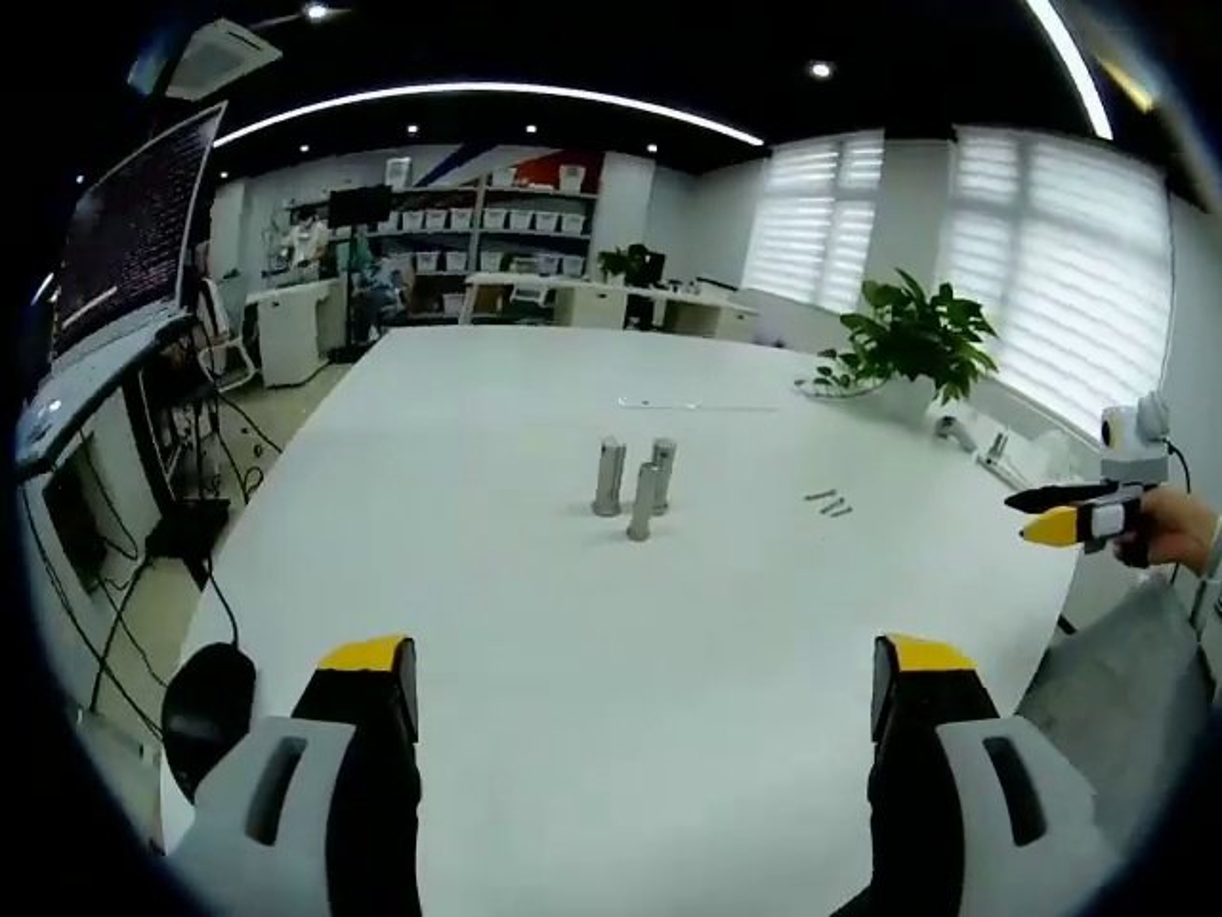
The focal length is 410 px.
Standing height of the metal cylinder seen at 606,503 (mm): 39
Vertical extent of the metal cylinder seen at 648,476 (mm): 38
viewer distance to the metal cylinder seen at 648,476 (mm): 273
